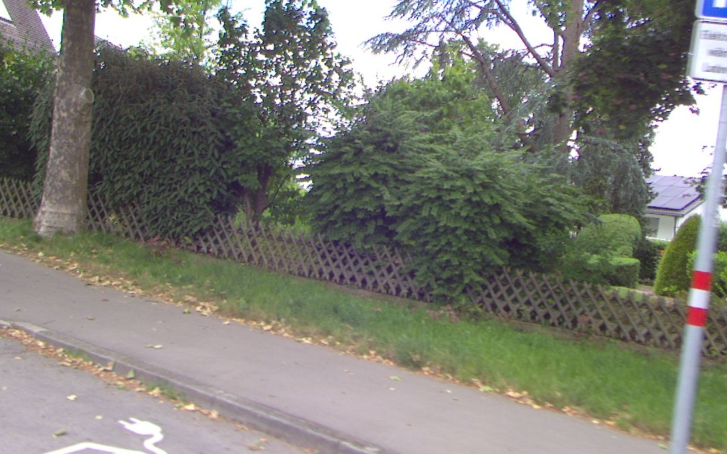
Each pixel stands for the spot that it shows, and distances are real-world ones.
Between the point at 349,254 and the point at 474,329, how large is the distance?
3173mm

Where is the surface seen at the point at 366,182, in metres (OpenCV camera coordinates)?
(0.04, -0.68, 10.19)

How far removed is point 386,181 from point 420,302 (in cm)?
192

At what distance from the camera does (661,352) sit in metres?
9.21

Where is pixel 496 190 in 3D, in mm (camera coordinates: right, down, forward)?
(1993, -528, 9821)

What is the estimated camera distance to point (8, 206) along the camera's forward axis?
12.4m

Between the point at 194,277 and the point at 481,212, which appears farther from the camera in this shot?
the point at 481,212

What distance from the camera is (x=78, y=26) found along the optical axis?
30.7 feet

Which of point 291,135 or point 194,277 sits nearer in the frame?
point 194,277

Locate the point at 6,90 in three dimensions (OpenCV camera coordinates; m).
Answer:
(-6.95, -2.55, 12.52)

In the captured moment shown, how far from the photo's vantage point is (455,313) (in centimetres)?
829

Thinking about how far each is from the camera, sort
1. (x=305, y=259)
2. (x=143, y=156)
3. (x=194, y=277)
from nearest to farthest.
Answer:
1. (x=194, y=277)
2. (x=143, y=156)
3. (x=305, y=259)

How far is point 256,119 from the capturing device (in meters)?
13.0

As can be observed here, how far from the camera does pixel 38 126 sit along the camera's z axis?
11799 mm

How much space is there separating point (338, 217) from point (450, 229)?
6.01 feet

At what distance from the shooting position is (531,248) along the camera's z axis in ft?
34.6

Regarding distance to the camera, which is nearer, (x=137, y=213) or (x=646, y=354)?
(x=646, y=354)

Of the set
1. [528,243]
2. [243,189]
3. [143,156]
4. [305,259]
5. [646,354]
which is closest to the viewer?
[646,354]

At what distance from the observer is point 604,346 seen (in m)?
8.50

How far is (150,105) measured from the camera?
11.2 m

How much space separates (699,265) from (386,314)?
14783 millimetres

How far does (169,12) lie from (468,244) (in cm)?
554

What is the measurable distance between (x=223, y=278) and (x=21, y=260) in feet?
8.56
